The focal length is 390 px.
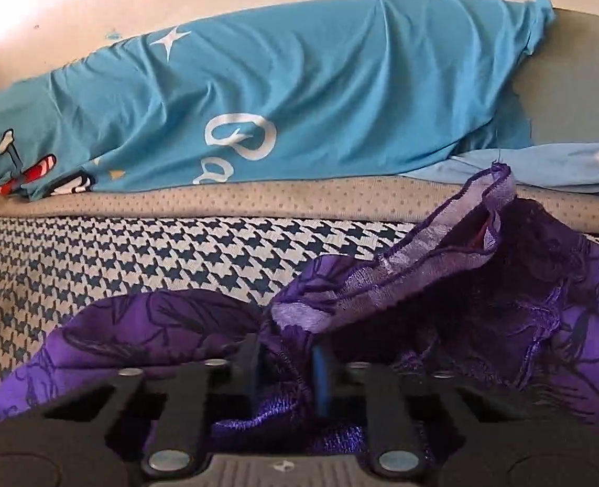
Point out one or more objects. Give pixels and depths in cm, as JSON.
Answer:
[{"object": "blue cartoon-print sheet", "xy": [307, 100], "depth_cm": 30.9}, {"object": "purple garment", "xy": [595, 336], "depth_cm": 15.0}]

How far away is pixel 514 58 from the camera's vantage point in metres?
0.240

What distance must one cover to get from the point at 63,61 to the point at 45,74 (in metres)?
0.071

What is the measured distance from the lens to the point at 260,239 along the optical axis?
0.304 metres

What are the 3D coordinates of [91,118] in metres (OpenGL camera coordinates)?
(-0.235, 0.146, -0.387)

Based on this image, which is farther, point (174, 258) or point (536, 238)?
point (174, 258)

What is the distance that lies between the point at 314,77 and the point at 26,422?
1.010ft

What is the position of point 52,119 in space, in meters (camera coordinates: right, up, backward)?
(-0.314, 0.161, -0.410)

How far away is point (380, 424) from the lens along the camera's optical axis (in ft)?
0.218

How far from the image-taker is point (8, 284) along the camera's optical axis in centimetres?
30.8

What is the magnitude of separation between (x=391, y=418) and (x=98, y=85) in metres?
0.442

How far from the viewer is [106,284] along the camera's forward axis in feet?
0.947

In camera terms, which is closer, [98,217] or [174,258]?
[174,258]

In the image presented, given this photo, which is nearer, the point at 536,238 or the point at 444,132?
the point at 536,238

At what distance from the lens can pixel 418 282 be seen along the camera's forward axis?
0.524 feet

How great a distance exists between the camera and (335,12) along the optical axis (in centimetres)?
29.1

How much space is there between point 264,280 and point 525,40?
27.2 cm

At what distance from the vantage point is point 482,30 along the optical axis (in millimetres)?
251
